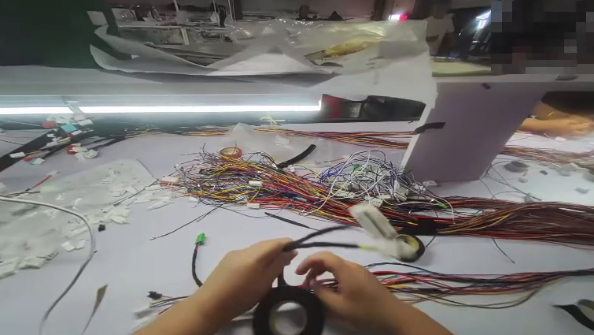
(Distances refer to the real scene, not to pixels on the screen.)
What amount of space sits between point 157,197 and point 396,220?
0.505m

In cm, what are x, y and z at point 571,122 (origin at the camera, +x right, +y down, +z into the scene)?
(99.2, -21.5, 85.8)

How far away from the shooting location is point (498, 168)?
692 mm

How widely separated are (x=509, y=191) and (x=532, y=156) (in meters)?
0.292

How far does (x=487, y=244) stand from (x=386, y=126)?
54.8 centimetres

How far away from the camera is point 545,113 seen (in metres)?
1.052

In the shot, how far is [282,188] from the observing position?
21.81 inches

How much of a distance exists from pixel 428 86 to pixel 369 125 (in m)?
0.589

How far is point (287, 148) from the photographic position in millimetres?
729

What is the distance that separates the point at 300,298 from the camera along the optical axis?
1.055ft

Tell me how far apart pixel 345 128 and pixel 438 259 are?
0.560 m

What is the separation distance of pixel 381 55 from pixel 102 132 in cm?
89.5

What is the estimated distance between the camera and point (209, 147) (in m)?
0.744

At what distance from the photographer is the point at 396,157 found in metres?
0.608

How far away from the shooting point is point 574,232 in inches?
19.28

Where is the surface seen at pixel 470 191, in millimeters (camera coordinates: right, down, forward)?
(414, 74, 591)

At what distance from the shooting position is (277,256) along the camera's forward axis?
0.298 meters

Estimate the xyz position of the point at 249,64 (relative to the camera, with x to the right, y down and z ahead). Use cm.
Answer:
(-4.2, -12.2, 21.2)
